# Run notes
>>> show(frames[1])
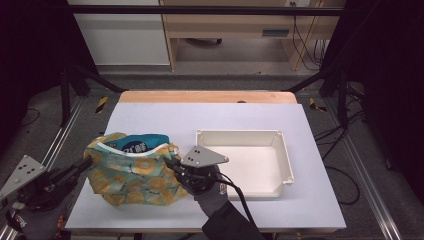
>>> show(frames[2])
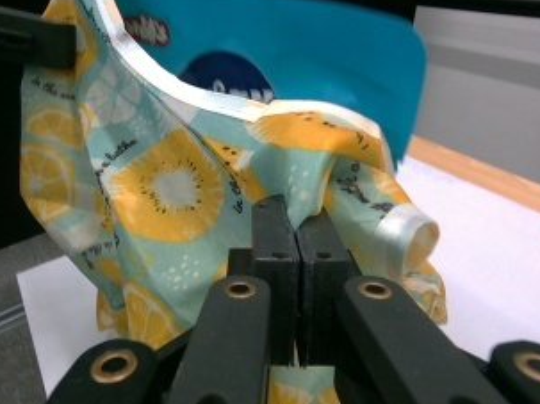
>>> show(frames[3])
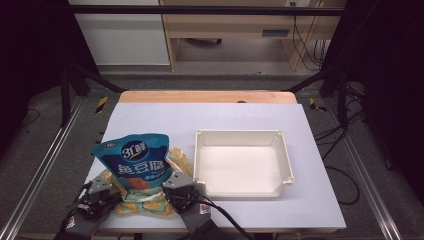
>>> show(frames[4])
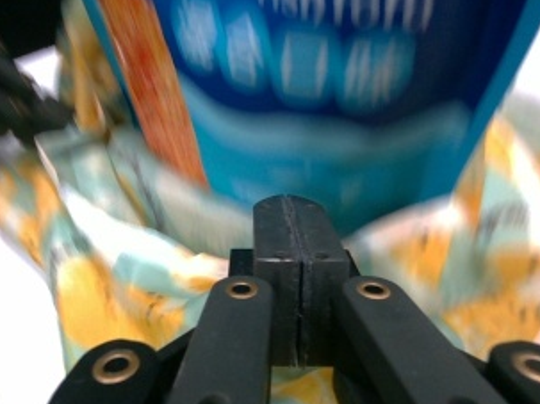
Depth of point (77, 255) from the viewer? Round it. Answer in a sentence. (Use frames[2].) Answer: I'd estimate 9 inches.
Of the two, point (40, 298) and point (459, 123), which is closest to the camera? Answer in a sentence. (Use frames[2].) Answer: It looks like point (40, 298) is nearer.
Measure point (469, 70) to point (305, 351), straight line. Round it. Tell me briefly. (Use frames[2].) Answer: Roughly 64 inches.
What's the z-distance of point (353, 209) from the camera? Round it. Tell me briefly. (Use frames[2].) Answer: Approximately 5 inches.
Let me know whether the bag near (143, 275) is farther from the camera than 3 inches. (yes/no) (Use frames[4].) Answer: yes
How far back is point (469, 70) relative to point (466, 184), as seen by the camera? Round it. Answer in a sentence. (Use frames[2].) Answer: My estimate is 37 inches.
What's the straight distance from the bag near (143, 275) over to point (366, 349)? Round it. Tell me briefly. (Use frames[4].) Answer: Around 4 inches, point to point.
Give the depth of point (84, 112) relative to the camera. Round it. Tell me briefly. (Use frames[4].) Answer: Looks like 7 inches.
